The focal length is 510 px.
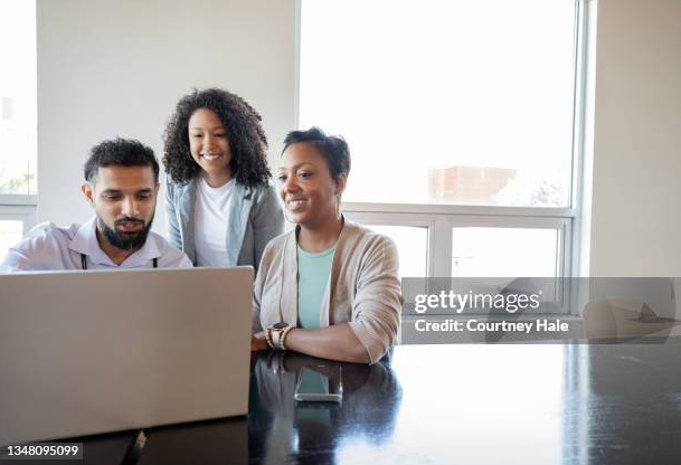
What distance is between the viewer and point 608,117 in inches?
132

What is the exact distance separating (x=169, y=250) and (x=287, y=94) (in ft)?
4.84

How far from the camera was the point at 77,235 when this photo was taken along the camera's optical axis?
1.62 meters

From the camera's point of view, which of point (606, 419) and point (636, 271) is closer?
point (606, 419)

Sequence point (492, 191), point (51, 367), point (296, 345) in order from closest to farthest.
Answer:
1. point (51, 367)
2. point (296, 345)
3. point (492, 191)

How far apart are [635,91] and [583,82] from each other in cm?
34

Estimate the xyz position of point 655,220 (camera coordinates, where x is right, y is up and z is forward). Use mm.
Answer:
(2149, 80, 3477)

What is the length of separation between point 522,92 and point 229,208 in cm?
230

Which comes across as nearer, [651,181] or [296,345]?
[296,345]

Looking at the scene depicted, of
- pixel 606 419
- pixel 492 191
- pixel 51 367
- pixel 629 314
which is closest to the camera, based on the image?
pixel 51 367

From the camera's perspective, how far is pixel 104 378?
2.86 feet

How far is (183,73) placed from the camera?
111 inches

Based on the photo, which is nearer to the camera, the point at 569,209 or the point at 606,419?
the point at 606,419

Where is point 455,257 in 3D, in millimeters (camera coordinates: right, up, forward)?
(761, -166, 3370)

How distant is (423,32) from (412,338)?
1.96m

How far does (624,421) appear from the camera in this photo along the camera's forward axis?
3.41ft

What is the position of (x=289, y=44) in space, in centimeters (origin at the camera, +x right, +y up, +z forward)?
(-29, 108, 292)

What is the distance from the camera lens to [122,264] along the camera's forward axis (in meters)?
1.65

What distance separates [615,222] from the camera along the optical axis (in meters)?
3.40

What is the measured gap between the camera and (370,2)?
3.19m

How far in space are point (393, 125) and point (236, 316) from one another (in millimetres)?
2456

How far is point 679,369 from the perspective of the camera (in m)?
1.45

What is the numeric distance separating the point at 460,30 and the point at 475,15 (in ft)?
0.50
